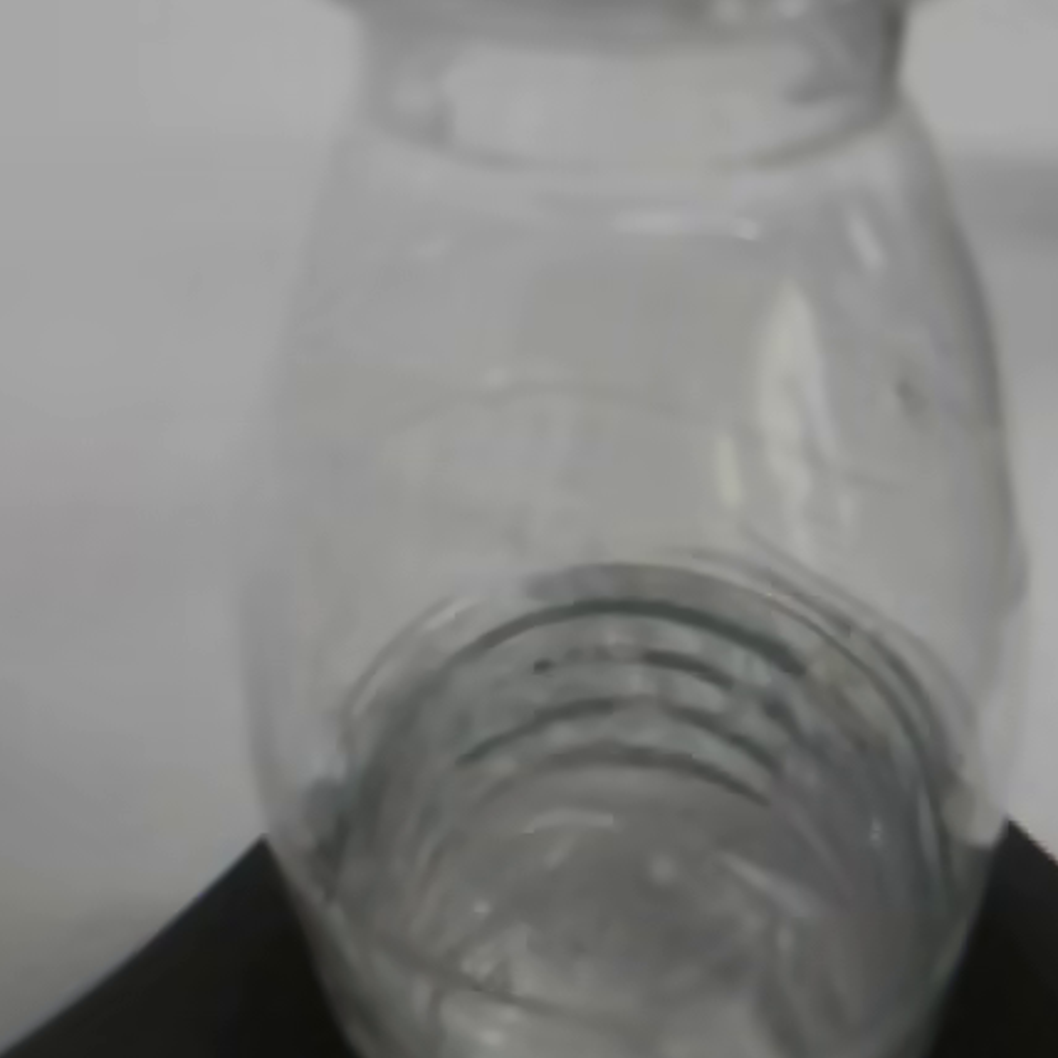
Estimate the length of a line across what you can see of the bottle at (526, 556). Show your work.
Actual size ≈ 15.7 cm
Endpoints: (250, 556), (1022, 556)
Apparent size = 1022 - 250 = 772 px
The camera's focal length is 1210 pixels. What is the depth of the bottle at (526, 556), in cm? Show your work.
Distance = focal length · actual size / apparent size = 1210 · 15.7 / 772 = 24.6 cm
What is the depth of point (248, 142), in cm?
38.4
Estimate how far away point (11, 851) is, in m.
0.198
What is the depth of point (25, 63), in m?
0.433
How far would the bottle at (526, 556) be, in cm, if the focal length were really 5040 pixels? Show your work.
Distance = focal length · actual size / apparent size = 5040 · 15.7 / 772 = 102.5 cm
